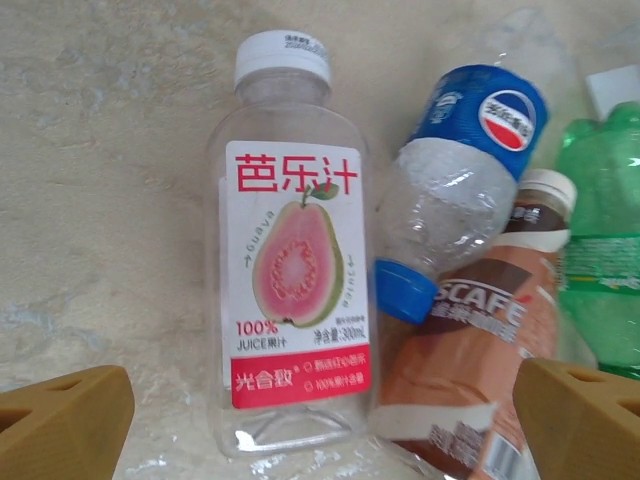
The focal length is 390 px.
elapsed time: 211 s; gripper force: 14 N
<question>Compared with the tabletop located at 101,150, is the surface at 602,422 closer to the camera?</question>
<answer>Yes</answer>
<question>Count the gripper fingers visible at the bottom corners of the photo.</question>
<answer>There are two gripper fingers.</answer>
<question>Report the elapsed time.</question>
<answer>211 s</answer>
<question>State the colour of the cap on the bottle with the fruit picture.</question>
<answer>The cap is white.</answer>
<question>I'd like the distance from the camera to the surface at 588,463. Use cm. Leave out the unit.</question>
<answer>6.7</answer>
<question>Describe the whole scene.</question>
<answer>Several plastic bottles lie on a pale, mottled surface, including a clear juice bottle with a guava on its label, a bottle with a blue label, a brown Nescafe bottle and a green bottle at the right edge. Two gripper fingers show at the lower left and lower right.</answer>
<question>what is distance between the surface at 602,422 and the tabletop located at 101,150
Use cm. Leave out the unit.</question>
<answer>18.4</answer>
